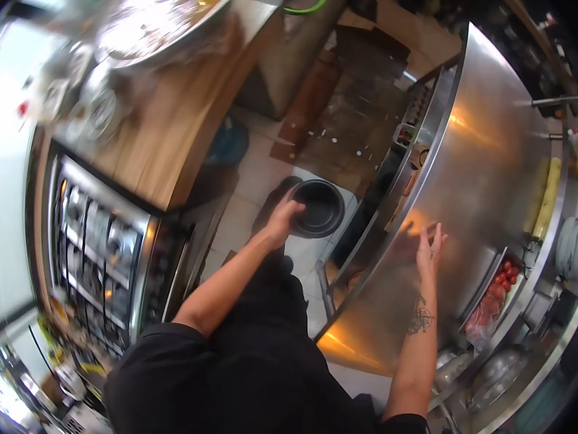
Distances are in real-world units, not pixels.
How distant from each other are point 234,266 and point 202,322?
0.442 feet

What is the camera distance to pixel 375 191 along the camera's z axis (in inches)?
41.10

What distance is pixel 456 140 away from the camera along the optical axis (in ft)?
1.872

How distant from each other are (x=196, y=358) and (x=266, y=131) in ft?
4.041

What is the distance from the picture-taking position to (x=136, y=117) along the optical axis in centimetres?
39.1

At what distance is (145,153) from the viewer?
40.8cm

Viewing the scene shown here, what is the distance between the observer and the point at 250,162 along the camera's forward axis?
4.260ft

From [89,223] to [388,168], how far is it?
1.315 meters

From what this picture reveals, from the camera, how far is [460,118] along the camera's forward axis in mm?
509

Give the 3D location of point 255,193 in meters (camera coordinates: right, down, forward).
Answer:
(-0.199, -0.141, 1.320)

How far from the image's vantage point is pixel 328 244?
133.9 cm

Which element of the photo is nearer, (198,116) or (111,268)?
(198,116)

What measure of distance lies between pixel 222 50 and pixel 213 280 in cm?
48.9

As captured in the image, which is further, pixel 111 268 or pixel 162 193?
pixel 111 268

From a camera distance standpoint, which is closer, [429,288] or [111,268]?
[429,288]

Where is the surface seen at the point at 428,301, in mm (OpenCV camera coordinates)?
(323, 190, 410)

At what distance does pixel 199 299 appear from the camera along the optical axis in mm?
386

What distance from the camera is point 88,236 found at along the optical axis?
52.1 centimetres

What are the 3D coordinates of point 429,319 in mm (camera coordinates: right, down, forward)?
(314, 223, 381)

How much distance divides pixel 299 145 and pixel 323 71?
1.653 ft

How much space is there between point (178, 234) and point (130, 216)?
0.178 metres
